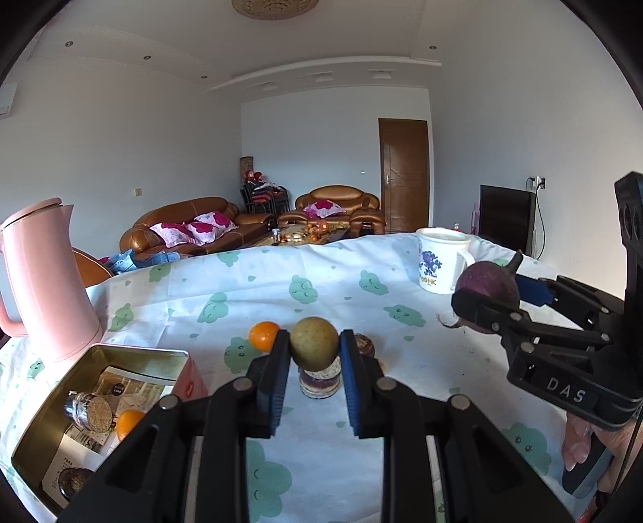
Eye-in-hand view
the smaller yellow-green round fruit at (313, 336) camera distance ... 0.11 m
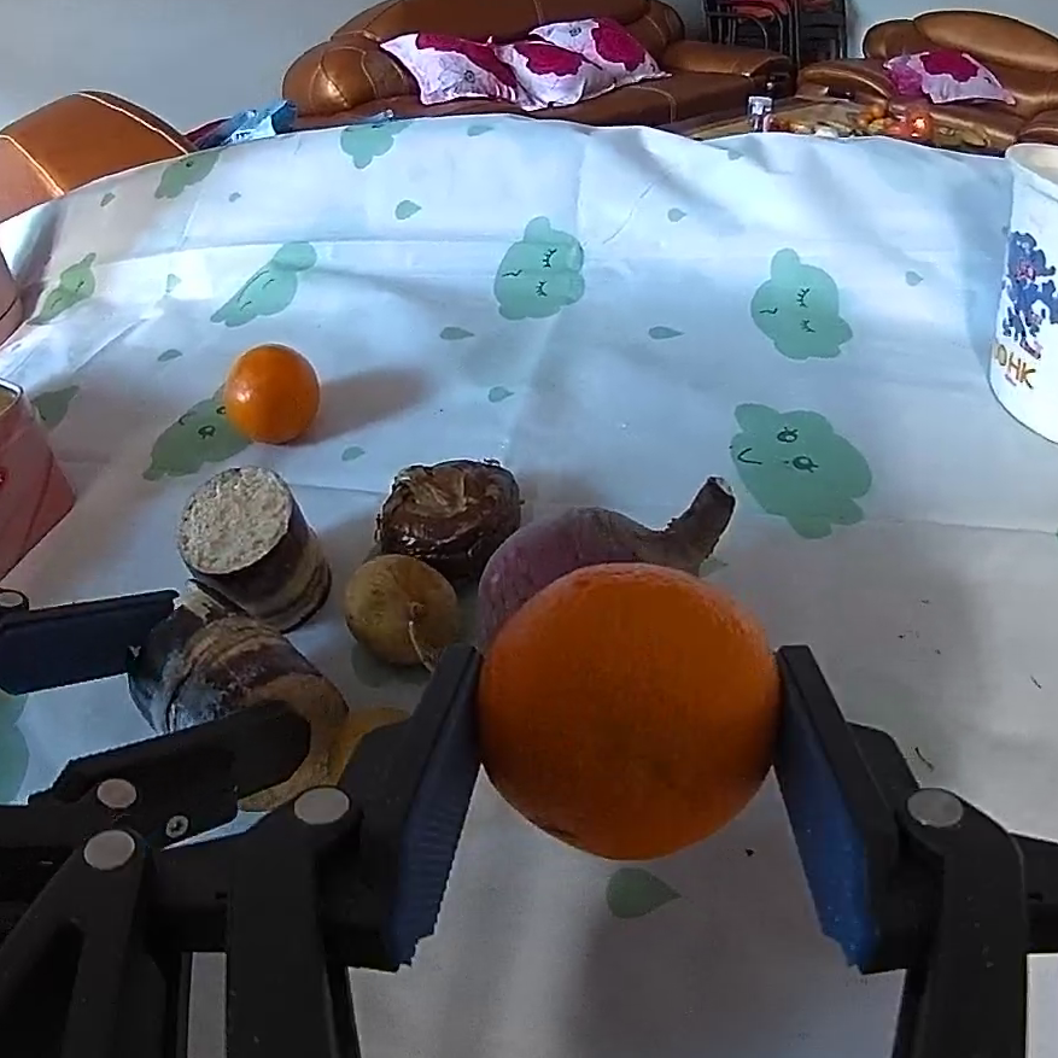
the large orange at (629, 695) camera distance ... 0.10 m
